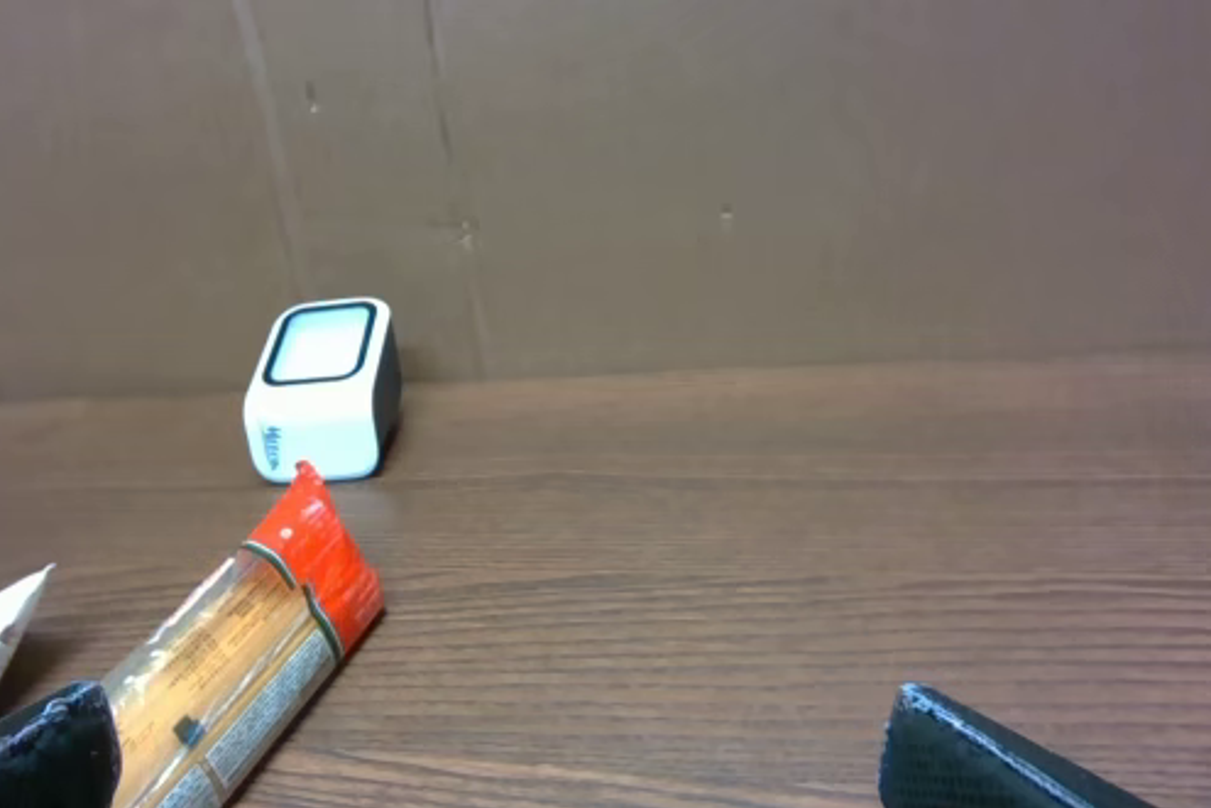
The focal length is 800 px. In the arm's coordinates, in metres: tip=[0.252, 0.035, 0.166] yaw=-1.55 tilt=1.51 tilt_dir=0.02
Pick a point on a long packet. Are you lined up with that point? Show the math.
Long packet: pixel (211, 686)
Spot straight below the gripper: below the image
Gap right in the image ≈ -0.125 m
Gap up in the image ≈ 0.151 m
Image right, in the arm's axes = (cos(yaw), sin(yaw)) = (cos(-1.55), sin(-1.55)) = (0.021, -1.000)
Image up, in the arm's axes = (-sin(yaw), cos(yaw)) = (1.000, 0.021)
Move = gap right × image right + gap up × image up = -0.125 × (0.021, -1.000) + 0.151 × (1.000, 0.021) = (0.148, 0.128) m
New position = tip + move = (0.252, 0.035) + (0.148, 0.128) = (0.400, 0.163) m
Distance to move = √(0.148² + 0.128²) = 0.196 m
Lined up (within 0.02 m)? 0.196 ≥ 0.02, so no
